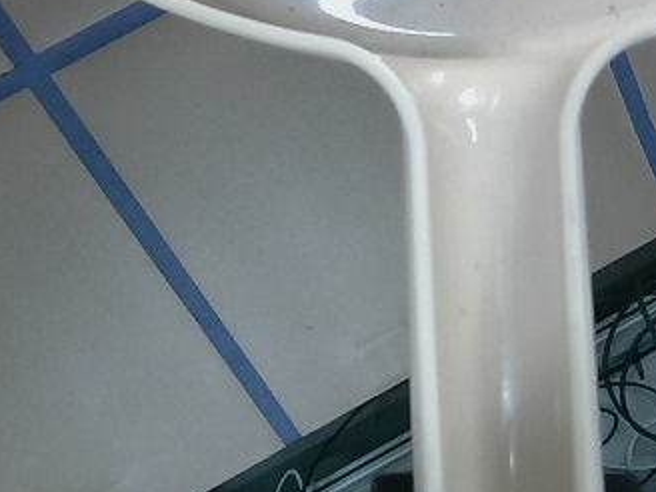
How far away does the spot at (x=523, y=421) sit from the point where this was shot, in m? Roughly 0.146 meters.
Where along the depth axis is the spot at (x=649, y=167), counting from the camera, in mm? Roughly 509 millimeters.
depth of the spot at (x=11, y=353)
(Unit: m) Roughly 0.492 meters.
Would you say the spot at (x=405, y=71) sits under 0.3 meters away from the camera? Yes.
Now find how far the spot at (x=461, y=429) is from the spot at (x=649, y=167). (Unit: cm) Roughly 40.2 centimeters.
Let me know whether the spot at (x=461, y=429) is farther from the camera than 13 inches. No.
